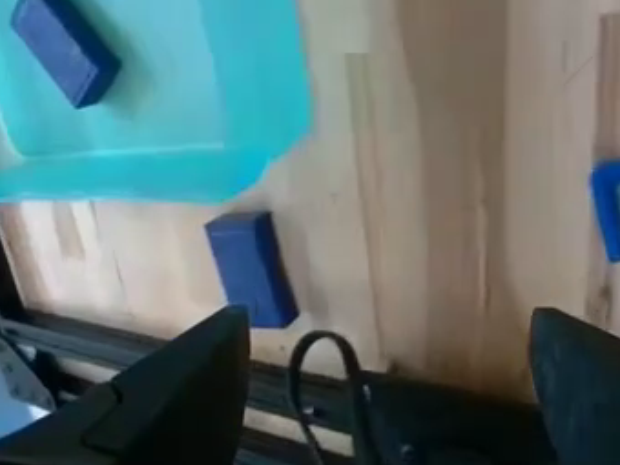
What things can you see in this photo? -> Turquoise tray, dark blue blocks, bright blue object, wooden surface, black cable, black rails, gripper fingers
am i right that the black frame rail at (112,345) is further from camera than the spot at (402,228) -> Yes
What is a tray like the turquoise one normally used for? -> Holding or carrying small items
Please report the distance between the lens and the spot at (265,442). Tell me briefly. -> 368 mm or so.
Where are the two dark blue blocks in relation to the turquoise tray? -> One dark blue block is in the turquoise tray, and the other is on the wooden surface next to it.
